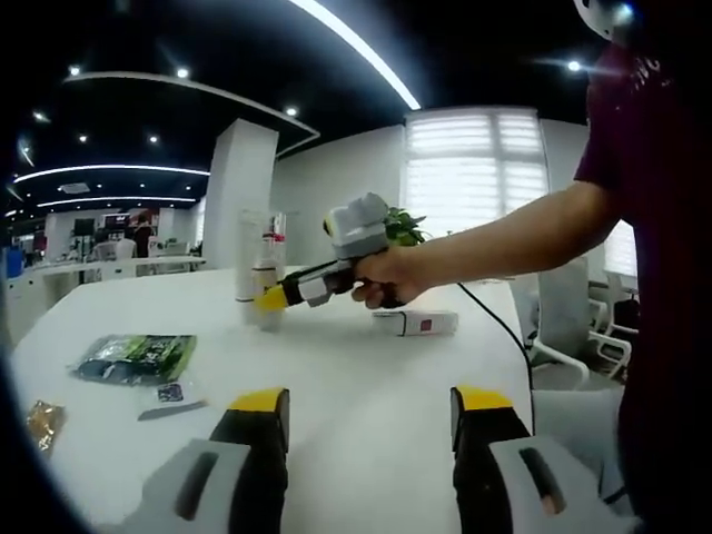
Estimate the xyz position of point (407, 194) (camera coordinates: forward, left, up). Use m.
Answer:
(2.556, -0.481, 0.992)

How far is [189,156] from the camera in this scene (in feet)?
10.051

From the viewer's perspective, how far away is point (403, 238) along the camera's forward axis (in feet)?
3.465

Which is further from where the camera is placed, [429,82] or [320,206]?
[320,206]

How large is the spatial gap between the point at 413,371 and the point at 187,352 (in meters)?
0.229

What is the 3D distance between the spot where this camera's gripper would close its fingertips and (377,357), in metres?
0.109

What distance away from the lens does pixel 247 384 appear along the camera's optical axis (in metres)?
0.158

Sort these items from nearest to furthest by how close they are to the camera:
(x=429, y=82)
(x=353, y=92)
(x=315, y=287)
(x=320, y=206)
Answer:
(x=315, y=287)
(x=429, y=82)
(x=353, y=92)
(x=320, y=206)

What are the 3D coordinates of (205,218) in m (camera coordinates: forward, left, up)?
(2.427, 2.059, 0.790)

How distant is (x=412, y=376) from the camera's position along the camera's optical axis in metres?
0.191

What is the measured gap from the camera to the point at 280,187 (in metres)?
3.535

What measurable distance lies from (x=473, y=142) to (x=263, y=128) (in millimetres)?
2634

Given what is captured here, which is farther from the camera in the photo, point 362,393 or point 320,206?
point 320,206

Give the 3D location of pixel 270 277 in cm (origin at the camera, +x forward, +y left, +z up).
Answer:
(30.0, 12.9, 0.4)

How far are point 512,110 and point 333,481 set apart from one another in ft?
10.505

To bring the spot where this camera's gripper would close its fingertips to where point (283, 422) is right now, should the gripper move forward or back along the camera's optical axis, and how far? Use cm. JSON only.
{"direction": "back", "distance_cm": 4.5}

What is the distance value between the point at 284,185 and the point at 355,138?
4.693 ft

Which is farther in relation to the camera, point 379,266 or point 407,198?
point 407,198

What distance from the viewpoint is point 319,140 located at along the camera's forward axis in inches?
122.93

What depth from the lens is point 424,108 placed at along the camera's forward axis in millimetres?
2335

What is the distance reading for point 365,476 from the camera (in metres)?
0.084

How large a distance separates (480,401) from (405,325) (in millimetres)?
199

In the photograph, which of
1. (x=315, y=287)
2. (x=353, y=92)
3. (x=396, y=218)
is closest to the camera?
(x=315, y=287)

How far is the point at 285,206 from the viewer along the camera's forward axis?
3.480 meters

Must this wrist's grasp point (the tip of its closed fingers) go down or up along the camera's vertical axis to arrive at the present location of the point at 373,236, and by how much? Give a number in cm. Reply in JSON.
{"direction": "up", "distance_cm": 10.3}

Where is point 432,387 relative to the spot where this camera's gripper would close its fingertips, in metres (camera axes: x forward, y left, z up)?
(0.046, -0.056, -0.036)

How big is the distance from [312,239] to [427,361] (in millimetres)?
3170
